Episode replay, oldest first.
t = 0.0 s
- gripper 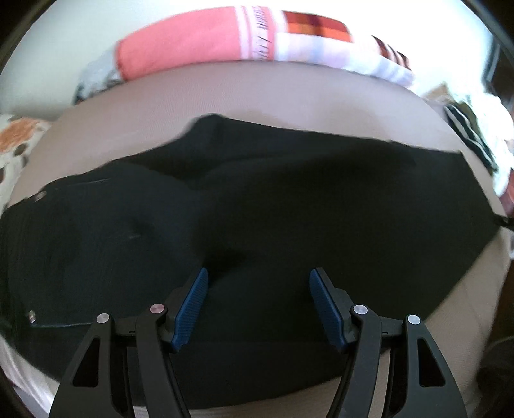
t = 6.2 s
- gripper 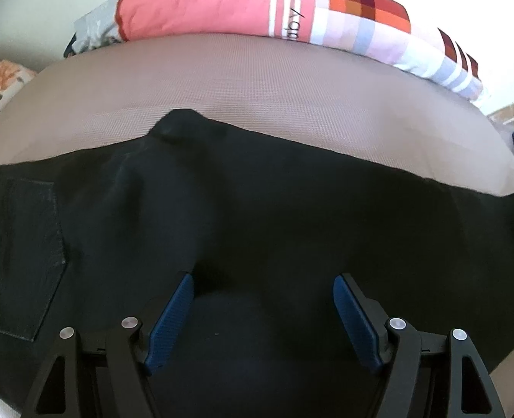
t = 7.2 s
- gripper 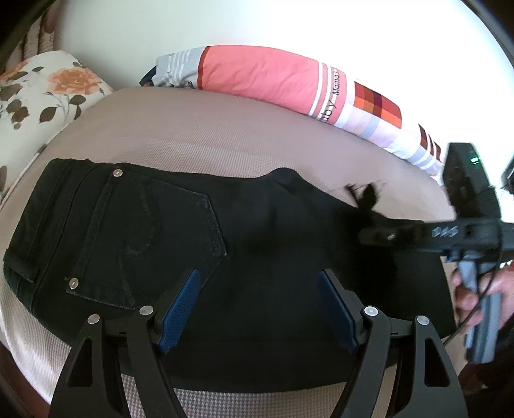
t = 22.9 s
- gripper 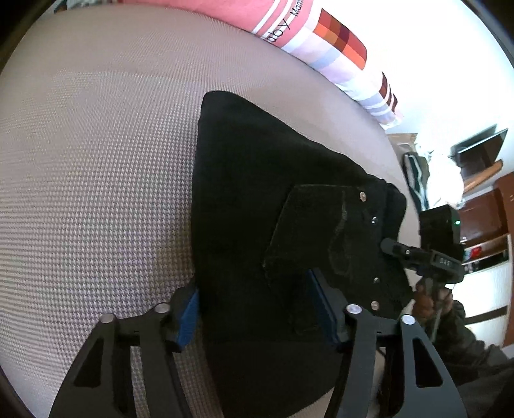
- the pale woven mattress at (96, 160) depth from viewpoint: 4 inches
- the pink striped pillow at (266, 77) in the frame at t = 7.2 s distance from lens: 15 inches
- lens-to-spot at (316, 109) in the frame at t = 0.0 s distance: 10 inches
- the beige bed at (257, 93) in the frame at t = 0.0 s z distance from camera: 10 inches
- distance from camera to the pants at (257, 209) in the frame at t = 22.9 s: 5 inches
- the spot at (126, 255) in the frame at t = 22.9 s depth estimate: 4 inches
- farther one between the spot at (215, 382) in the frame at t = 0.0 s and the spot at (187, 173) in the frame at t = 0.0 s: the spot at (187, 173) in the frame at t = 0.0 s
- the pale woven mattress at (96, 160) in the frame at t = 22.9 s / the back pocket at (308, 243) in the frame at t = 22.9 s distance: 6 inches
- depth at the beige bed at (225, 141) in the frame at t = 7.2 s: 11 inches
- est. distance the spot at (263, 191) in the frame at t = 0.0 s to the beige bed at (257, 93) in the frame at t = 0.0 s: 8 inches
